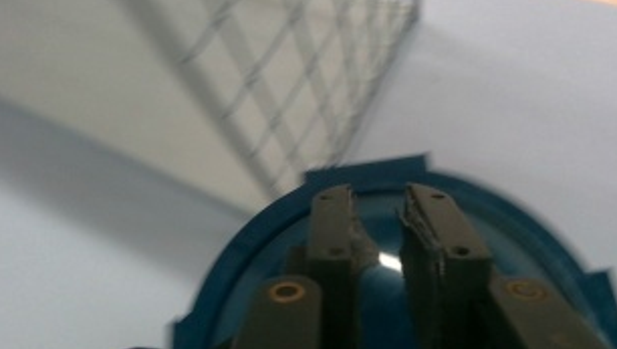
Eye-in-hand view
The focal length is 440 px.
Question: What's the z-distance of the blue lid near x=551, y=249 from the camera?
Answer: 14.3 centimetres.

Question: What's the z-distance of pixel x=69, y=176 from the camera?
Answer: 28.2 centimetres.

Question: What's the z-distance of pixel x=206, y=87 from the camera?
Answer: 27.0 centimetres.

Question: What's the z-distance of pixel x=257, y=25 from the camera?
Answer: 28.3 centimetres.

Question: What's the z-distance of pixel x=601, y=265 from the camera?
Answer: 19.8 centimetres.

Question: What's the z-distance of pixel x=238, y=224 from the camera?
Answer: 24.5 centimetres.

